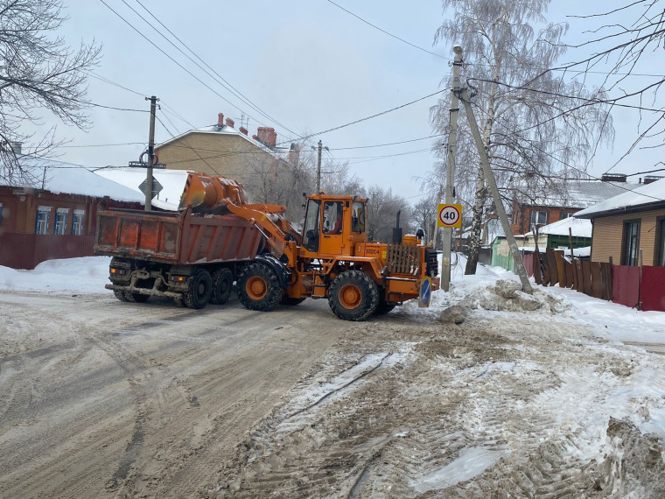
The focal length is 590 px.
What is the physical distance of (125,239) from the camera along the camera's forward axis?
12.9 m

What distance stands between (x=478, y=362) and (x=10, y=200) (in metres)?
20.5

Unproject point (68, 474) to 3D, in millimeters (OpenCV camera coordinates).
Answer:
(-1968, 1674, 4402)

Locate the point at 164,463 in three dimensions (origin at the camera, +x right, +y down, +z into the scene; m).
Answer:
(-1.32, 1.68, 4.63)

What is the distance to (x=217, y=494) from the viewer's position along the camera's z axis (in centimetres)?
412

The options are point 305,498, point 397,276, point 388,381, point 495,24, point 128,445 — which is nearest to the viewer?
point 305,498

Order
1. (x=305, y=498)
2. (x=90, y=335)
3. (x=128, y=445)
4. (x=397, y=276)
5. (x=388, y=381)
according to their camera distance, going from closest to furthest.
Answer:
1. (x=305, y=498)
2. (x=128, y=445)
3. (x=388, y=381)
4. (x=90, y=335)
5. (x=397, y=276)

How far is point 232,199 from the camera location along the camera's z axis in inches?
590

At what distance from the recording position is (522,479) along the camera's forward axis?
4309mm

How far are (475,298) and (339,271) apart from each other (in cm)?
441

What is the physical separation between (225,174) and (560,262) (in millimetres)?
31850

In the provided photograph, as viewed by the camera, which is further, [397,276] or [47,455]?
[397,276]

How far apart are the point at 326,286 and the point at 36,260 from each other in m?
13.3

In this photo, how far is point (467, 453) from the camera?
495 centimetres

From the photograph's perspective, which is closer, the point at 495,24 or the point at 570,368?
the point at 570,368

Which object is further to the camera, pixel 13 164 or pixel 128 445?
pixel 13 164

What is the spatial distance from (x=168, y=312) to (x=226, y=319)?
134 cm

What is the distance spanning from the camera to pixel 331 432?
5453 mm

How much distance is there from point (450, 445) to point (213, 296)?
1017 centimetres

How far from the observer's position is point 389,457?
488 centimetres

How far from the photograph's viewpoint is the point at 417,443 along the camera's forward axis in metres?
5.24

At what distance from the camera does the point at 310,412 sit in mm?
6020

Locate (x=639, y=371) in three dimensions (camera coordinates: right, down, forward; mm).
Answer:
(3995, 1590, 7688)
